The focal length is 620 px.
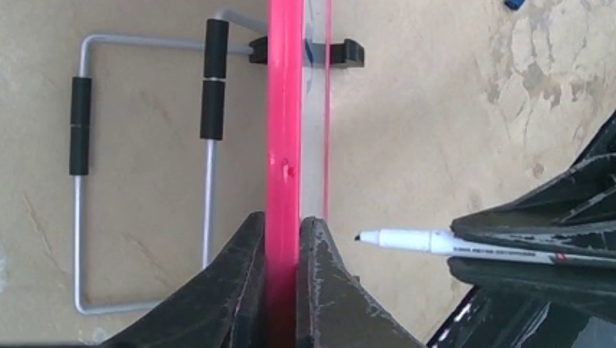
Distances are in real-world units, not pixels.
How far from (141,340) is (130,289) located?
0.29m

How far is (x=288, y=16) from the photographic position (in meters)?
0.11

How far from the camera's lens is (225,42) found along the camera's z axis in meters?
0.36

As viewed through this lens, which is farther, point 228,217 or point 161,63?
point 228,217

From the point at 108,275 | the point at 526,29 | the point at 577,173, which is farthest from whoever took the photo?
the point at 526,29

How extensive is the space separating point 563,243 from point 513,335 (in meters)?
0.30

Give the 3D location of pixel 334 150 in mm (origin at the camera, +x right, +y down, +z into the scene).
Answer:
(18, -16, 412)

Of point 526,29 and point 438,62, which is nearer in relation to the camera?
point 438,62

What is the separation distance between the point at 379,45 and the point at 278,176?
328 millimetres

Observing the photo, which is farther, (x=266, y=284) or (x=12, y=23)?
(x=12, y=23)

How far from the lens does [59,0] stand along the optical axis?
0.32 meters

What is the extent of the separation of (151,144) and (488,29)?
0.27 m

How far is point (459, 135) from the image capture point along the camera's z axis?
0.46 m

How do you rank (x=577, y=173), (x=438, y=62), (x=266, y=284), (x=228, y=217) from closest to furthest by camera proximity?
1. (x=266, y=284)
2. (x=577, y=173)
3. (x=228, y=217)
4. (x=438, y=62)

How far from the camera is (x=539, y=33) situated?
1.610 feet

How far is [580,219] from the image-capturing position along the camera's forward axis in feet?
0.76

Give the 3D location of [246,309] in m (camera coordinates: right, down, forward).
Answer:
(-0.009, 0.019, 0.091)

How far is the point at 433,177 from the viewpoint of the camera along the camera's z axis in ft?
1.49

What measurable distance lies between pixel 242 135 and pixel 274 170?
27.4 cm

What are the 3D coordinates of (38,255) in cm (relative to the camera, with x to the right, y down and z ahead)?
(-14.3, 4.3, 33.3)

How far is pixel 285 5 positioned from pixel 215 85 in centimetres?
25.9

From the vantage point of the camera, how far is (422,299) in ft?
1.50

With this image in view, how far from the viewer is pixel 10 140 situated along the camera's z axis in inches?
12.63
